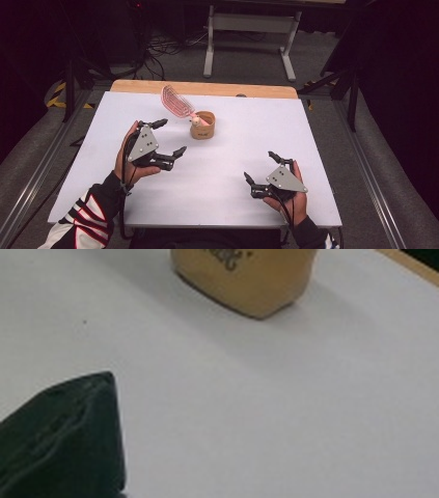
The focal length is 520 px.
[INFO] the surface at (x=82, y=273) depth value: 298 millimeters.
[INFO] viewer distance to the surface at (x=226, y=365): 262 millimeters.
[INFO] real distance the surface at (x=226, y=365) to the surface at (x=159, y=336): 37 millimeters.
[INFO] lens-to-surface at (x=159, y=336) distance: 269 millimeters.
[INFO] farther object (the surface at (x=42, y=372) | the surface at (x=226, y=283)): The surface at (x=226, y=283).
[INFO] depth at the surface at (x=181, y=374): 248 millimeters.
